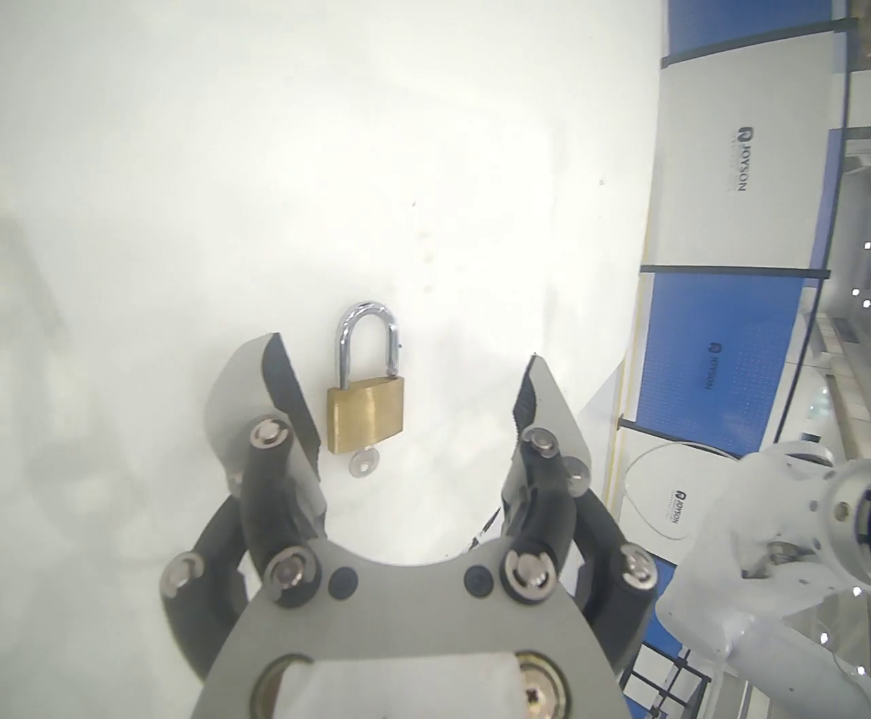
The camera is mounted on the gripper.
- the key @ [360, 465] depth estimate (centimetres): 19.3
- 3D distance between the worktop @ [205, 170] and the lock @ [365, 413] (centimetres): 12.2
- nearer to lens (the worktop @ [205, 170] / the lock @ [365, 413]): worktop
